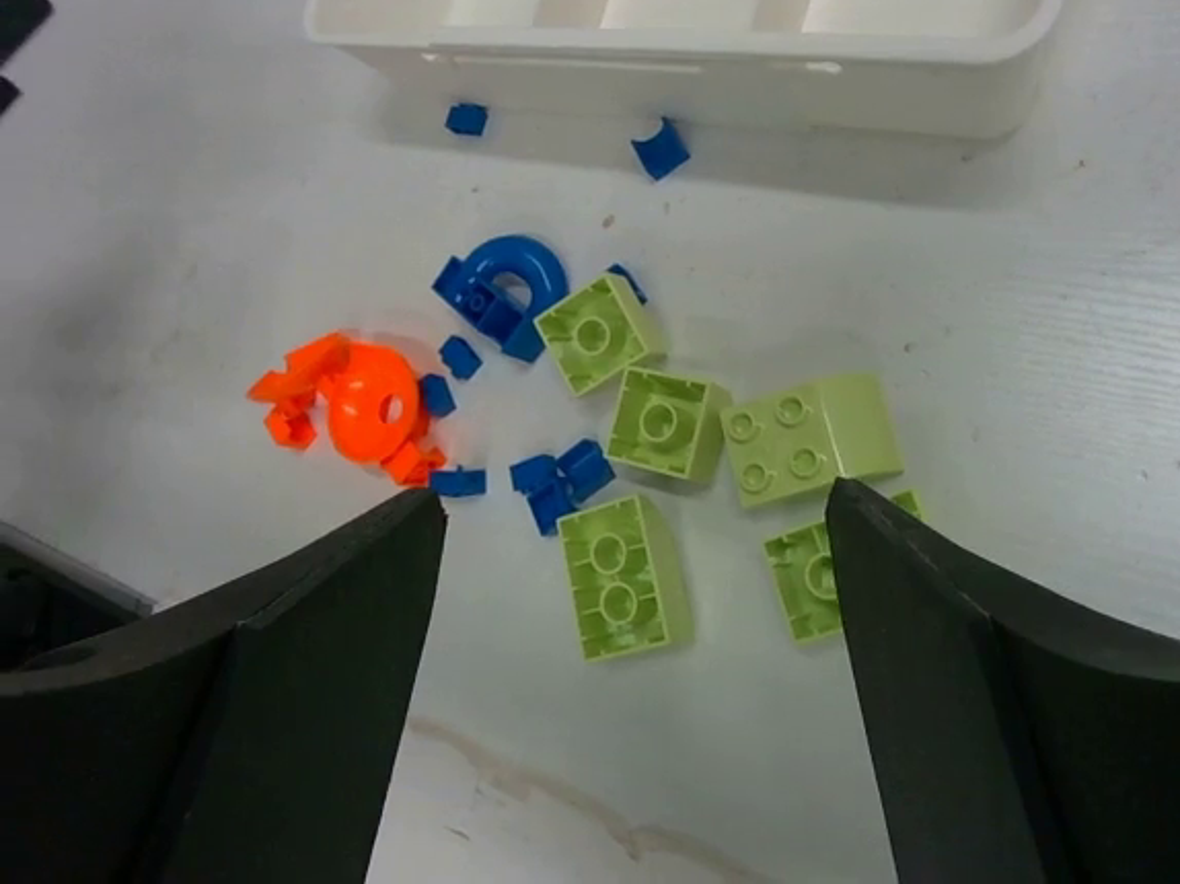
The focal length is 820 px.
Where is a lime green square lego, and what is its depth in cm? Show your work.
Position in the image: (623, 560)
Edge pixels: (610, 504), (640, 649)
Span in pixels = sqrt((640 - 610)^2 + (649 - 504)^2) = 148 px
Actual span: about 4.7 cm
Depth = focal length * actual span / span in pixels = 820 * 4.7 / 148 = 26.0 cm
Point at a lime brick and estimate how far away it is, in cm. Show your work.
Position in the image: (597, 329)
Edge pixels: (555, 358), (645, 309)
Span in pixels = sqrt((645 - 555)^2 + (358 - 309)^2) = 102 px
Actual span: about 3.6 cm
Depth = focal length * actual span / span in pixels = 820 * 3.6 / 102 = 28.9 cm
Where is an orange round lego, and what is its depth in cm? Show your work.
Position in the image: (377, 391)
Edge pixels: (353, 461), (394, 353)
Span in pixels = sqrt((394 - 353)^2 + (461 - 353)^2) = 116 px
Actual span: about 4.6 cm
Depth = focal length * actual span / span in pixels = 820 * 4.6 / 116 = 32.5 cm
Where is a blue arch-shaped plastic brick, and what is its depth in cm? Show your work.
Position in the image: (467, 286)
Edge pixels: (477, 328), (544, 247)
Span in pixels = sqrt((544 - 477)^2 + (328 - 247)^2) = 105 px
Actual span: about 4.0 cm
Depth = focal length * actual span / span in pixels = 820 * 4.0 / 105 = 31.2 cm
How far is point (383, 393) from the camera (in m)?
0.326
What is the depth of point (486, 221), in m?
0.338
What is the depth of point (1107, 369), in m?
0.227
